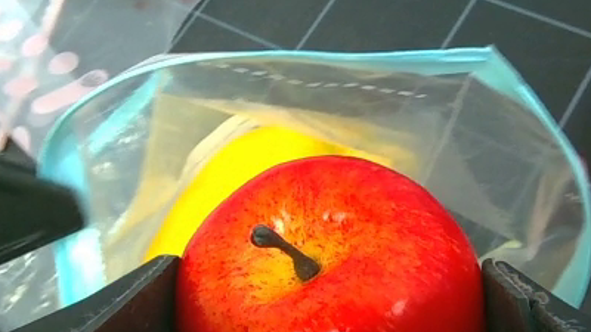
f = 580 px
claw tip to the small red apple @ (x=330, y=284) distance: 29 millimeters
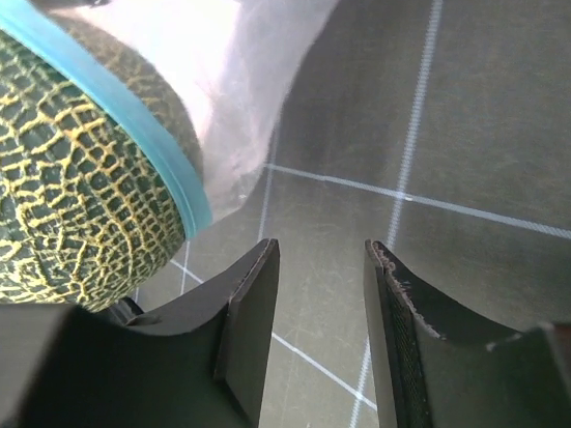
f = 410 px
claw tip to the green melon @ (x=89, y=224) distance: 76 millimeters
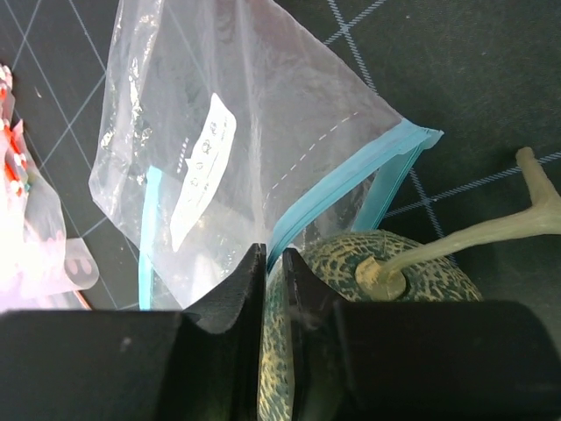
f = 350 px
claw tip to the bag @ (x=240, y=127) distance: 133 millimeters
